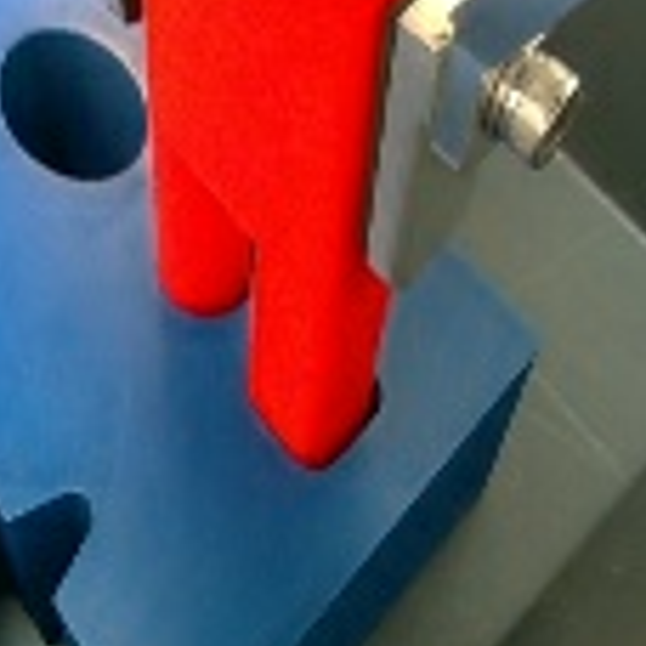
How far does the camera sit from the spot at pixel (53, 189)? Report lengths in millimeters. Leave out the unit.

198

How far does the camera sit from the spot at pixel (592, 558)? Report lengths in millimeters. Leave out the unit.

220

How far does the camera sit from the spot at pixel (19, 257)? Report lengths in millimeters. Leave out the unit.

189

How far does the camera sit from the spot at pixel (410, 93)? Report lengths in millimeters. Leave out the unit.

107

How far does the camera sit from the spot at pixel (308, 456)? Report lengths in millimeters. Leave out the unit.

170

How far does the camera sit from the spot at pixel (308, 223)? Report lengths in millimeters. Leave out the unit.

131

